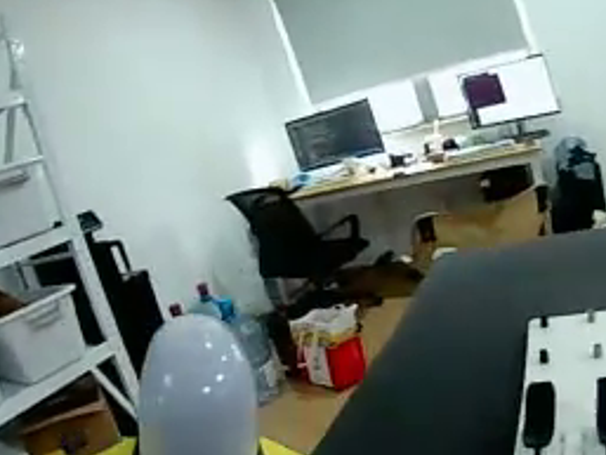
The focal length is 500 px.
Relative to the camera, point (57, 10) sits at a depth of 2.10 m.
The camera is separated from point (57, 206) by 1.43 m.
Between point (57, 206) and point (100, 123), the distance is 0.94 m.
